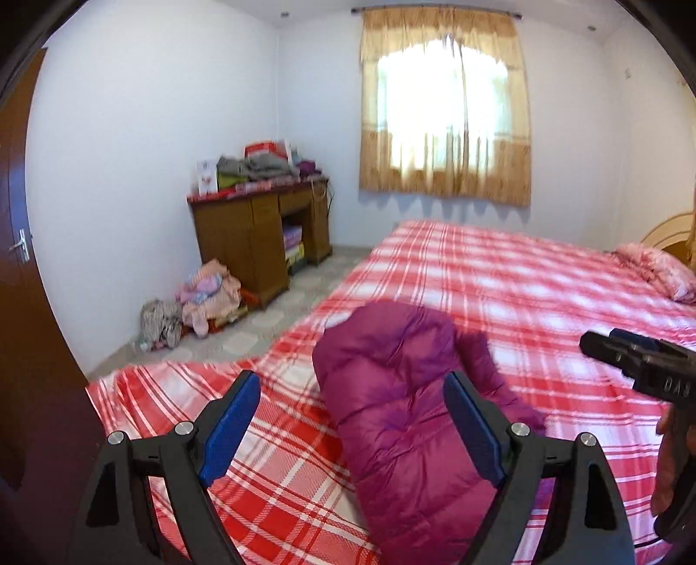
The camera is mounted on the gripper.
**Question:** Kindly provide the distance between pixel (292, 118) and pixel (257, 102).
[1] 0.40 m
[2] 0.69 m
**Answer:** [1] 0.40 m

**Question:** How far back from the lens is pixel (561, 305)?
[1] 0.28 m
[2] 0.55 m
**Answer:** [2] 0.55 m

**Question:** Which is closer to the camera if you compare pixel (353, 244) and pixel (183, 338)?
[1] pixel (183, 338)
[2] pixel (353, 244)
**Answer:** [1] pixel (183, 338)

